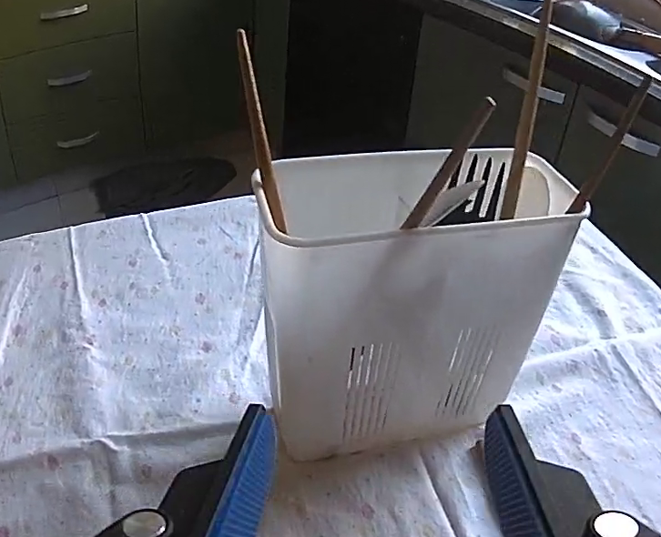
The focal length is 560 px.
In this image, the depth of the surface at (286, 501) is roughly 0.28 meters.
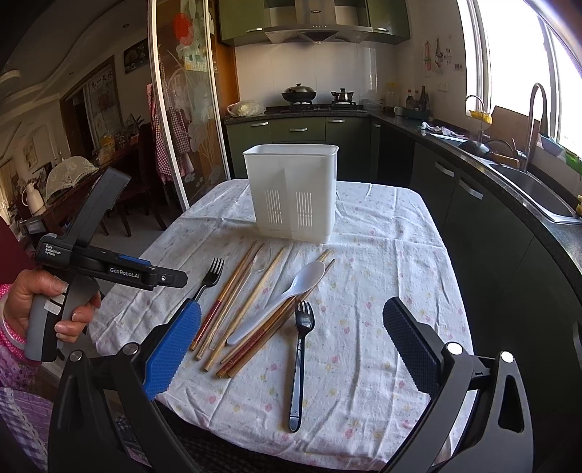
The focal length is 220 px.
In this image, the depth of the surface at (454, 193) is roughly 0.65 meters.
